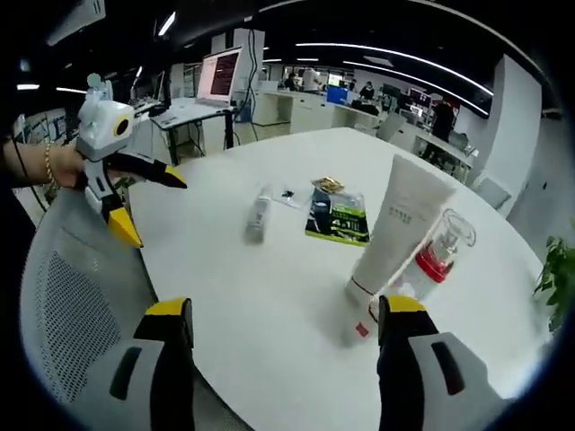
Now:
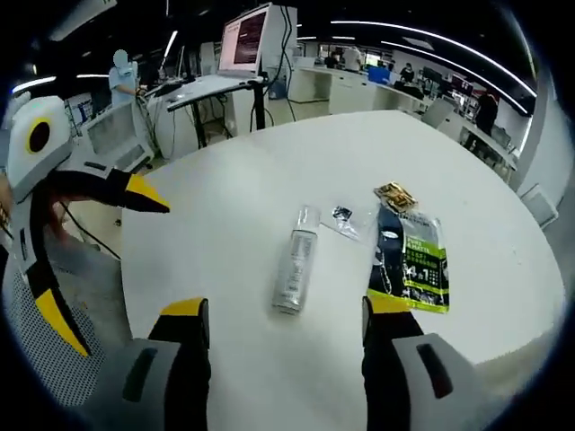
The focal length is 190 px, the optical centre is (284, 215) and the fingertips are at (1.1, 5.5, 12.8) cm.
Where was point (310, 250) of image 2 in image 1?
[266, 207]
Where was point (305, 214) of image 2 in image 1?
[263, 193]
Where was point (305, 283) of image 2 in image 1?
[264, 223]
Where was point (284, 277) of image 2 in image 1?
[252, 219]
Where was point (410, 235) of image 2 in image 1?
[335, 204]
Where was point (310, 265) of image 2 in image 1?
[266, 214]
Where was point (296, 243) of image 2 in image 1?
[258, 205]
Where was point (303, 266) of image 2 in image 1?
[263, 214]
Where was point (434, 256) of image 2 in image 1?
[355, 215]
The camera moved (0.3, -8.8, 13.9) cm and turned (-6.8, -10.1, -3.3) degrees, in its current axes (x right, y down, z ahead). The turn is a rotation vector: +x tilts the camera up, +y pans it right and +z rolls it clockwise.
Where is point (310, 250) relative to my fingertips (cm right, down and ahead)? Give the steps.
In image 1: (266, 207)
Lens distortion: small
Without the rotation = (266, 207) rotated by (6.8, 10.1, 3.3) degrees = (301, 184)
Disparity in y = 184 - 250 = -66 px
Pixels from centre = 184 - 215 = -31 px
Depth = (focal length * move down - pixels from centre * move ahead) / disparity = (190 * (-8.8) - (-31) * 13.9) / (-66) = (-1672 - (-430.9)) / (-66) = -1241.1 / (-66) = 18.8 cm
Right of the camera = (x - centre x) * depth / focal length = (310 - 284) * 18.8 / 190 = 2.6 cm
Down from the camera = (y - centre y) * depth / focal length = (250 - 215) * 18.8 / 190 = 3.5 cm
From the fingertips = (right, down, depth) - fingertips = (2.6, 3.5, 18.8) - (1.1, 5.5, 12.8) = (1.5, -2.0, 6.0) cm
Would the fingertips close on that exact spot? no
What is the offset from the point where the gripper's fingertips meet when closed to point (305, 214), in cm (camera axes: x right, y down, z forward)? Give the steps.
In image 1: (263, 193)
Lens distortion: small
Without the rotation = (263, 193) rotated by (6.8, 10.1, 3.3) degrees = (299, 170)
Disparity in y = 170 - 214 = -44 px
Pixels from centre = 170 - 215 = -45 px
Depth = (focal length * move down - pixels from centre * move ahead) / disparity = (190 * (-8.8) - (-45) * 13.9) / (-44) = (-1672 - (-625.5)) / (-44) = -1046.5 / (-44) = 23.8 cm
Right of the camera = (x - centre x) * depth / focal length = (305 - 284) * 23.8 / 190 = 2.6 cm
Down from the camera = (y - centre y) * depth / focal length = (214 - 215) * 23.8 / 190 = -0.1 cm
From the fingertips = (right, down, depth) - fingertips = (2.6, -0.1, 23.8) - (1.1, 5.5, 12.8) = (1.5, -5.6, 11.0) cm
Would the fingertips close on that exact spot? no
